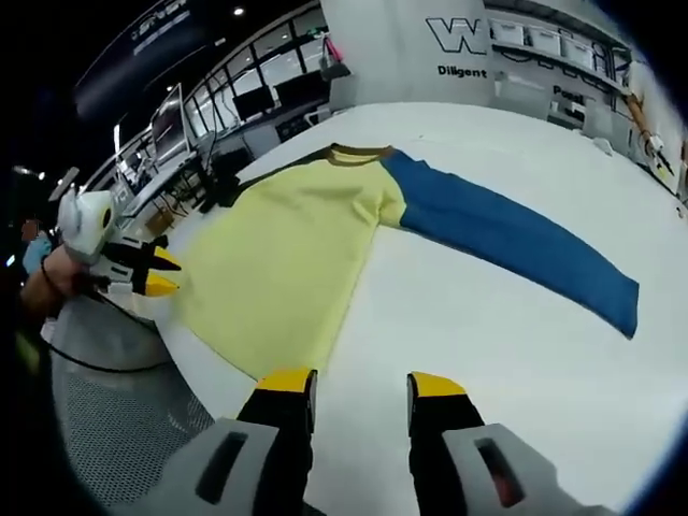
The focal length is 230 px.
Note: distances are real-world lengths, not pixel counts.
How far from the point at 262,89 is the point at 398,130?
9.188ft

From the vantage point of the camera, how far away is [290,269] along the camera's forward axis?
0.759ft

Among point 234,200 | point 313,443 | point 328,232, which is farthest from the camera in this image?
point 234,200

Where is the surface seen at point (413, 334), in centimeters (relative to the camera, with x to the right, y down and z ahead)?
(4.2, 4.9, 16.2)

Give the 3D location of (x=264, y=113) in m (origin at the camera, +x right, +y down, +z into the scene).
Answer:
(-1.201, -2.031, 2.265)

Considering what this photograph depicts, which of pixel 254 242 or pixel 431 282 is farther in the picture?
pixel 254 242

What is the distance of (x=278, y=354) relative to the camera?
17.1 centimetres

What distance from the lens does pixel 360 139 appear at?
0.49 m

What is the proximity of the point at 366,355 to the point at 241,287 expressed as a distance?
0.527 ft

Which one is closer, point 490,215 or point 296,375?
point 296,375

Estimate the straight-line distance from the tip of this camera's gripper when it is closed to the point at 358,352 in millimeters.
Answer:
36

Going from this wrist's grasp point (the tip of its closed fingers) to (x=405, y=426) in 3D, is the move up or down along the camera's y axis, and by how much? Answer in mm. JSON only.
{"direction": "down", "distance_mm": 46}

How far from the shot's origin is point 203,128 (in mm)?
4065

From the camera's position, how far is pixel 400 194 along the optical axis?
0.909ft

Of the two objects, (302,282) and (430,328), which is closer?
(430,328)

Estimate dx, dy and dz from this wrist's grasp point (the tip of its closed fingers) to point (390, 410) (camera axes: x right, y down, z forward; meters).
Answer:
(0.011, 0.038, 0.001)

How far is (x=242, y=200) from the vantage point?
0.36m

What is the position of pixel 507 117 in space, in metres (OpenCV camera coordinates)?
(0.544, -0.548, 0.546)

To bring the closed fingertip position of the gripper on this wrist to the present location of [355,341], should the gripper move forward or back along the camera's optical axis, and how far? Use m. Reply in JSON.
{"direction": "forward", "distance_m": 0.040}

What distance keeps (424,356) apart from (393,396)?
1.40 inches

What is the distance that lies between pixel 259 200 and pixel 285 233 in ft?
0.45

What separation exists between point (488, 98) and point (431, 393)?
2.75m

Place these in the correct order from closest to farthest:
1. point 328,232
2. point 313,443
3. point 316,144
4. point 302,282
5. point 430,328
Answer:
1. point 313,443
2. point 430,328
3. point 302,282
4. point 328,232
5. point 316,144

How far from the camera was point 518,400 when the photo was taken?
0.352 ft

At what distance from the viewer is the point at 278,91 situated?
277.5cm

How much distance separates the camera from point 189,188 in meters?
2.91

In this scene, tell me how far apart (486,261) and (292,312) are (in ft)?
0.61
